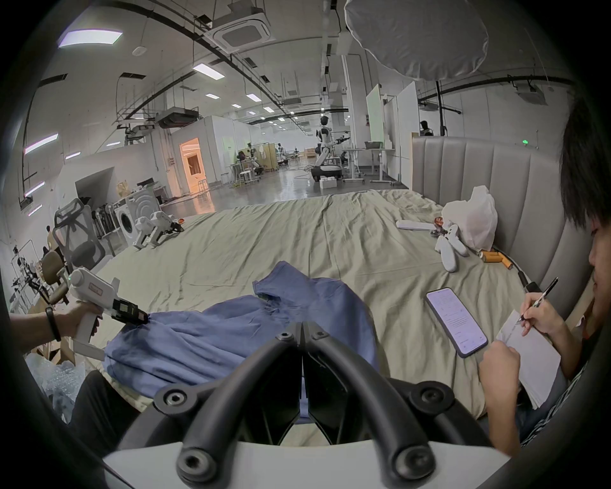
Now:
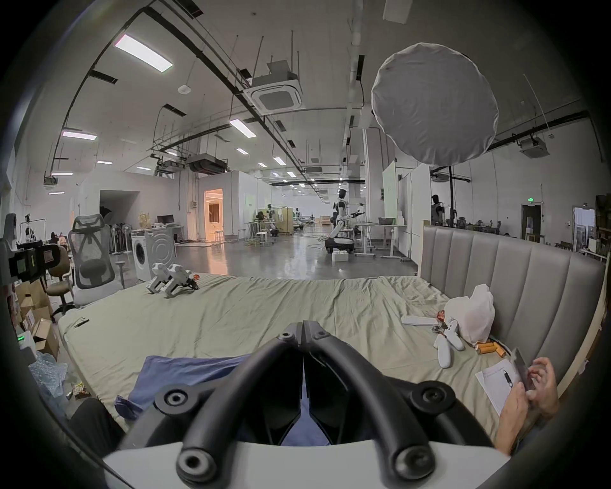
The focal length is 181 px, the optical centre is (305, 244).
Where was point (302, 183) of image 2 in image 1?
[281, 118]
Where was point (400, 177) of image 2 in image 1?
[385, 101]
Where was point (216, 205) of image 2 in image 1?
[194, 157]
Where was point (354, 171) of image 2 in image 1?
[336, 99]
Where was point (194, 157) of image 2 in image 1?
[163, 114]
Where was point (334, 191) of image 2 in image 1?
[317, 122]
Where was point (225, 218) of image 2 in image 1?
[206, 167]
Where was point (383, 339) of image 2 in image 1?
[379, 242]
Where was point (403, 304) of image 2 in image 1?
[397, 211]
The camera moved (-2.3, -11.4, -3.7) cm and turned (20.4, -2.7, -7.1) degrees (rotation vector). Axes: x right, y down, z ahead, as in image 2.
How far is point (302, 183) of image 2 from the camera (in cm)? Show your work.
In image 1: (281, 118)
Lens distortion: too large to triangulate
Depth by eye: about 757.1 cm
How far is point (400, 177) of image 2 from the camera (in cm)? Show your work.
In image 1: (385, 101)
Lens distortion: too large to triangulate
Depth by eye: about 384.3 cm
